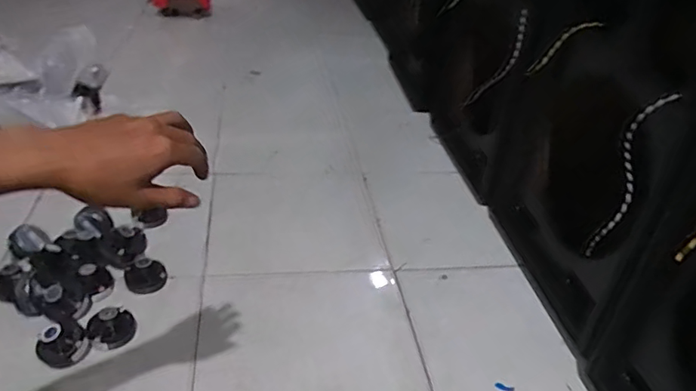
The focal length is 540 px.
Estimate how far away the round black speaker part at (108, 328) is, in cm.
95.0
